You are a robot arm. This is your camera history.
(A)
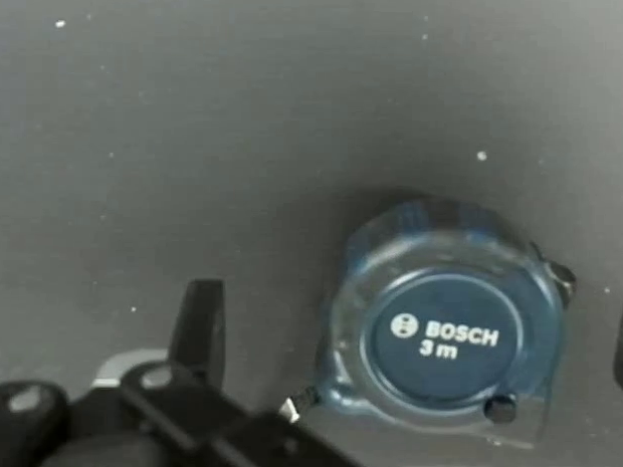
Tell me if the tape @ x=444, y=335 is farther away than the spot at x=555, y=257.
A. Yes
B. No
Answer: B
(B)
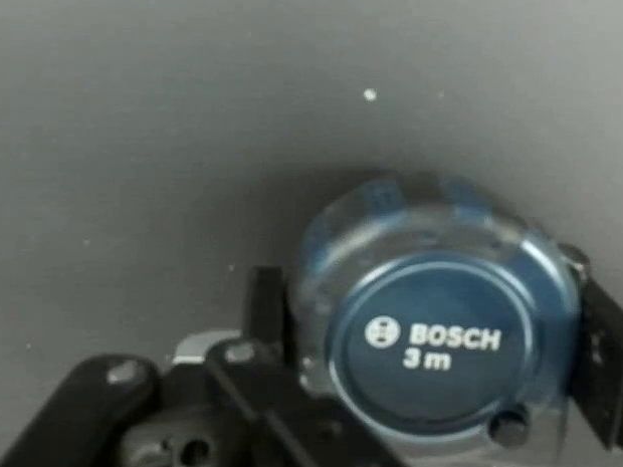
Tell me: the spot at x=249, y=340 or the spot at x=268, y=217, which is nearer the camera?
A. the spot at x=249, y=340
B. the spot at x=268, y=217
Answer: A
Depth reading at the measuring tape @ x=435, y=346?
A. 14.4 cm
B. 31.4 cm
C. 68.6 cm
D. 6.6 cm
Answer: A
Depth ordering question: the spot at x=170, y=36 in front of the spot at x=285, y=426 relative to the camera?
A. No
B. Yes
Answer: A
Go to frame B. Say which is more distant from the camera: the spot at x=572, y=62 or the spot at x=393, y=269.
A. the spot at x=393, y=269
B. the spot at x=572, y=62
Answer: B
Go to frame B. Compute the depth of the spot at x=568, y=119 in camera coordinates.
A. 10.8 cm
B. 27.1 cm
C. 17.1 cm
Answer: C
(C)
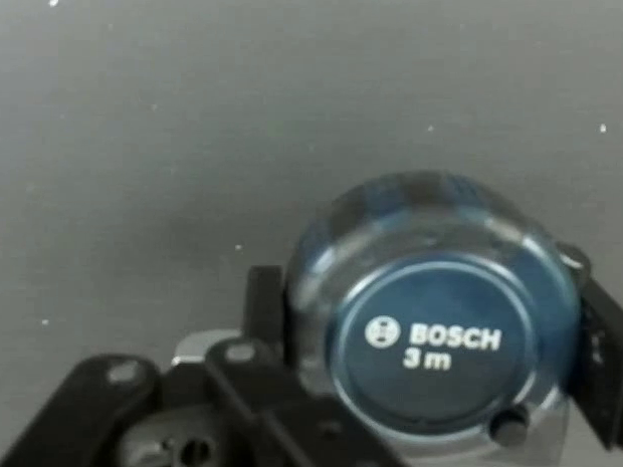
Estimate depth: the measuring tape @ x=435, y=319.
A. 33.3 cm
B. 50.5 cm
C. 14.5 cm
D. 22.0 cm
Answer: C
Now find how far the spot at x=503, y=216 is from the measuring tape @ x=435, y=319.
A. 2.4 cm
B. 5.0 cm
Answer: A
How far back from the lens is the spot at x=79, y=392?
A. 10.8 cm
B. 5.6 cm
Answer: A
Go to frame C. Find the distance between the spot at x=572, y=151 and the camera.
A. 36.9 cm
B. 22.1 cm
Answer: B
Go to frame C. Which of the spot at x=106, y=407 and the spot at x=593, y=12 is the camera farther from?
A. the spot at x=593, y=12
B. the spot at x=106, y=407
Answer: A
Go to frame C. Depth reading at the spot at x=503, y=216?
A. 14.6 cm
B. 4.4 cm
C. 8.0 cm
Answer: A
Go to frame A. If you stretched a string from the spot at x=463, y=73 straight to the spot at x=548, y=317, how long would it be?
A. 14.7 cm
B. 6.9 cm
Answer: B
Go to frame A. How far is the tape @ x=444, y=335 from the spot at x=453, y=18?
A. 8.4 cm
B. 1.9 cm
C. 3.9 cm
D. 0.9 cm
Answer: A
